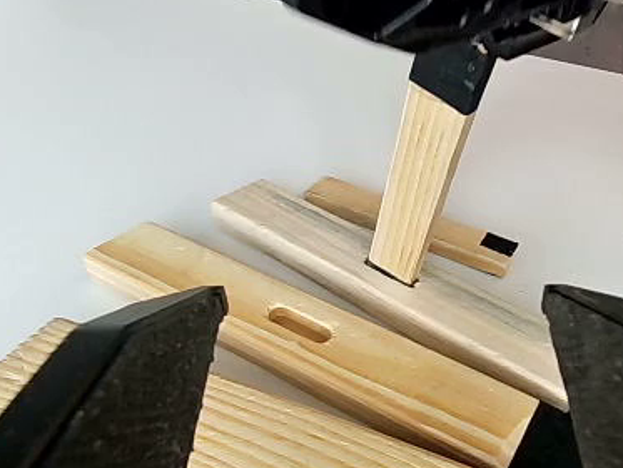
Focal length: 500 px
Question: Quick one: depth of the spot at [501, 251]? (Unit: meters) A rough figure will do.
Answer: 0.28 m

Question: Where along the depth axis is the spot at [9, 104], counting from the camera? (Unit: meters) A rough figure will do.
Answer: 0.41 m

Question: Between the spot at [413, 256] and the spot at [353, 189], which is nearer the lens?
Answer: The spot at [413, 256]

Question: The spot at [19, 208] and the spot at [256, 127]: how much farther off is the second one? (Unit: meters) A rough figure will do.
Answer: 0.09 m

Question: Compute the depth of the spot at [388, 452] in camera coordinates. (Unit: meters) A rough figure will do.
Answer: 0.17 m

